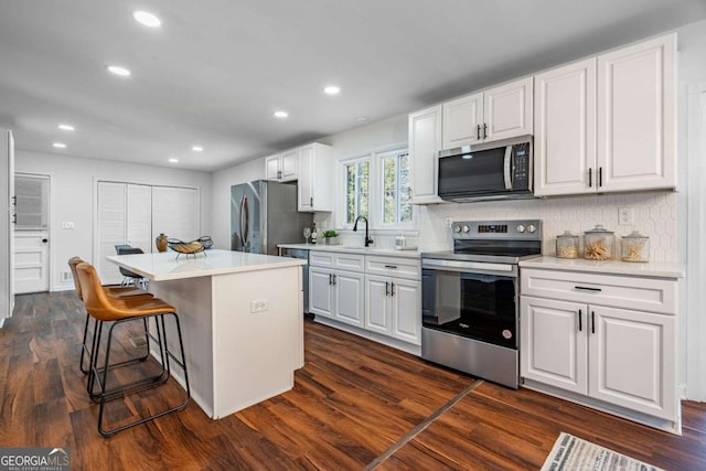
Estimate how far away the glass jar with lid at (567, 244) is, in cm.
252.5
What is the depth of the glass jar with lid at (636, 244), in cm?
224.4
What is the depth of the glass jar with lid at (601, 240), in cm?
240.8
